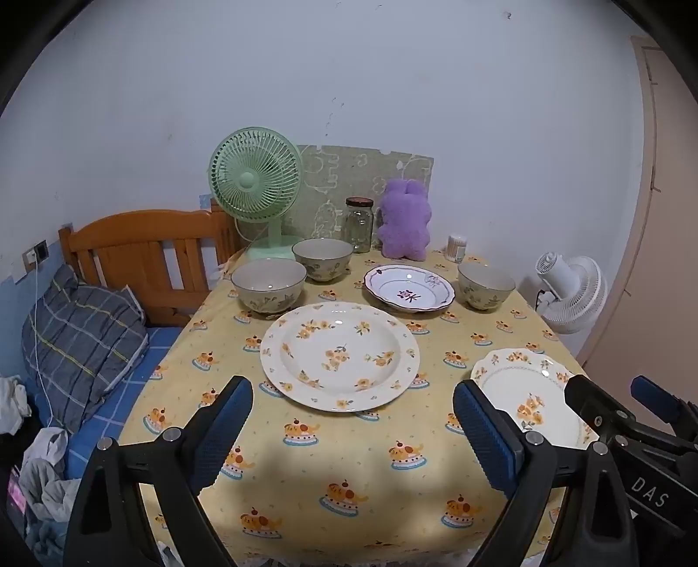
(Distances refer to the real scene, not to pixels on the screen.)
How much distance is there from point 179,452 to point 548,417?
1.300 feet

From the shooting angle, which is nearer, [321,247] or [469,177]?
[321,247]

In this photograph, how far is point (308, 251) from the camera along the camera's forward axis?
564 mm

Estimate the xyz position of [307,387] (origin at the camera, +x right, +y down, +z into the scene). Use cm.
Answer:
(-4.8, 9.1, 28.2)

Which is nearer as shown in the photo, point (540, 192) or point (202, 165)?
point (202, 165)

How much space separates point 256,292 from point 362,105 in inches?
22.71

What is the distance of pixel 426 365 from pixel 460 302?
0.708 feet

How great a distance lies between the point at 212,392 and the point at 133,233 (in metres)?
0.788

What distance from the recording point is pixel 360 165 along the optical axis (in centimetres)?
66.5

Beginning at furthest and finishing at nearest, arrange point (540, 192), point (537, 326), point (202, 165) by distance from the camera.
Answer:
point (540, 192), point (202, 165), point (537, 326)

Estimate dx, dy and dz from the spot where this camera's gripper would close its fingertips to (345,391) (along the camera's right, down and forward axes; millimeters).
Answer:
(-7, 67, 172)

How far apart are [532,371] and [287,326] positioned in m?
0.372

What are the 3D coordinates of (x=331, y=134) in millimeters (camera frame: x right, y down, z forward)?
(-55, -456, 616)

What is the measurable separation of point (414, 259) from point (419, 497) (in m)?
0.583

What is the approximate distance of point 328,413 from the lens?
0.289 metres

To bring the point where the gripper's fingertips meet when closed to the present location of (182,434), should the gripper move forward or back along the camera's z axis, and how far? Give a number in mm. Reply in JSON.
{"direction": "back", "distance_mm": 63}

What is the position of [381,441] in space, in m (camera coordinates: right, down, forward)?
(0.032, 0.146, 0.260)

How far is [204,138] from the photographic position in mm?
582

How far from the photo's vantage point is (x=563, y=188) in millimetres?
666

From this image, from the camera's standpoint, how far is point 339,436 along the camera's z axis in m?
0.264

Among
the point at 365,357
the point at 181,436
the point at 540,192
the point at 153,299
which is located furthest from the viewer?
the point at 153,299

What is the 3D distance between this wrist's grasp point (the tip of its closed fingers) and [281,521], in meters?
0.174

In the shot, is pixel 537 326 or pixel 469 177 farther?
pixel 469 177

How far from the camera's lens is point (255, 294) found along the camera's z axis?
1.216ft

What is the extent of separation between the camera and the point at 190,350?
34.6cm

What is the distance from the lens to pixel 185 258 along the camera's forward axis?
2.462 ft

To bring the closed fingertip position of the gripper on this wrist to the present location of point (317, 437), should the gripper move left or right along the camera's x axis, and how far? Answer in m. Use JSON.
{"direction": "left", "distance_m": 0.036}
